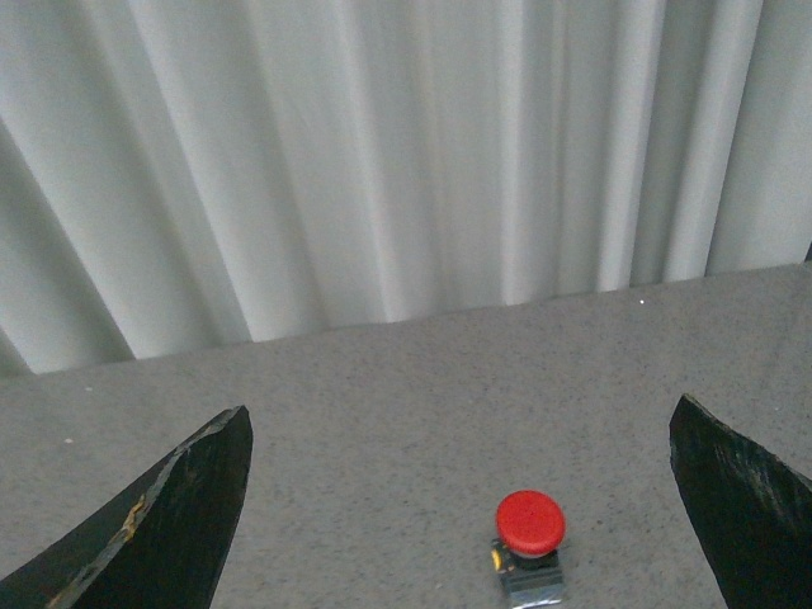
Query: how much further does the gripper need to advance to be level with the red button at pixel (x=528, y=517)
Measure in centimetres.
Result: 11.0 cm or so.
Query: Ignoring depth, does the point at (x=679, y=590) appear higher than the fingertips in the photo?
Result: No.
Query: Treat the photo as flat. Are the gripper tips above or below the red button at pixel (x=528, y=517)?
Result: In the photo, the gripper tips are above the red button at pixel (x=528, y=517).
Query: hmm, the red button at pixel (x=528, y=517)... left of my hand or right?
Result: It's right for the red button at pixel (x=528, y=517).
